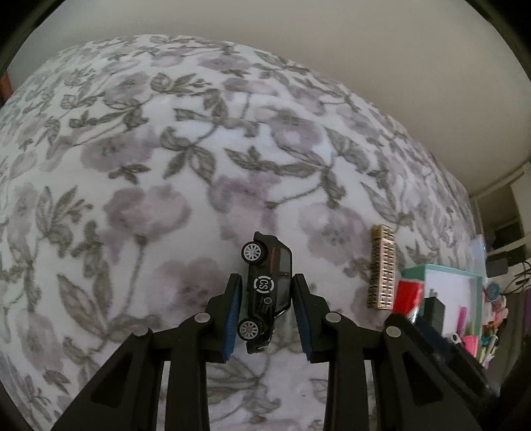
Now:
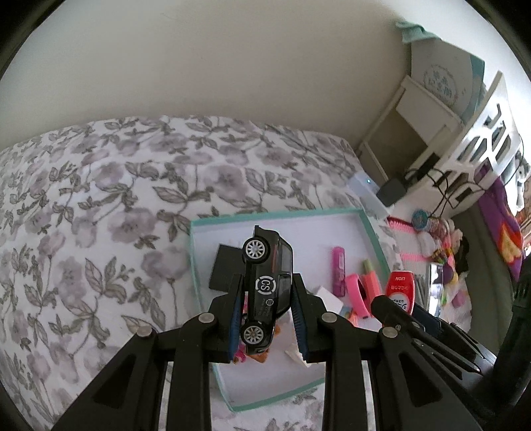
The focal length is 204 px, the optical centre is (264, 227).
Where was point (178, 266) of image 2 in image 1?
[388, 309]
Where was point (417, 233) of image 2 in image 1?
[486, 302]
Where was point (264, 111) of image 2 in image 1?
[425, 135]
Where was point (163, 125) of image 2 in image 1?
[345, 97]
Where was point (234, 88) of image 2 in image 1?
[415, 98]
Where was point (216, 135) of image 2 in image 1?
[400, 143]
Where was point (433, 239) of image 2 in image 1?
[491, 310]
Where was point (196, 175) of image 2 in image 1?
[403, 191]
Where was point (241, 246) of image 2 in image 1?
[429, 294]
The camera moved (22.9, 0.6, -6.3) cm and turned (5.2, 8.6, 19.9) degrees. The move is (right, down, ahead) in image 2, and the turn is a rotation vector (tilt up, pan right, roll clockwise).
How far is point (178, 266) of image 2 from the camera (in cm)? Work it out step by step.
Same point in image 1: (388, 309)
Lens distortion: too large to triangulate
Depth by eye ≈ 23.8 cm
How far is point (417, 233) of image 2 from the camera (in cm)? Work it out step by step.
Same point in image 1: (486, 302)
Lens distortion: too large to triangulate
Depth by eye ≈ 43.3 cm
